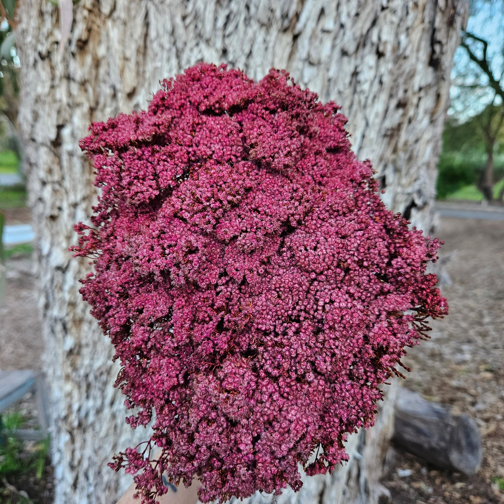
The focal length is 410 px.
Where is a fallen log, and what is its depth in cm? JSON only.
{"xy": [436, 434], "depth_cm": 194.1}
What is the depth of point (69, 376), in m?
1.636
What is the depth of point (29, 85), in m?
1.517
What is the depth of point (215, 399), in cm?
89.8
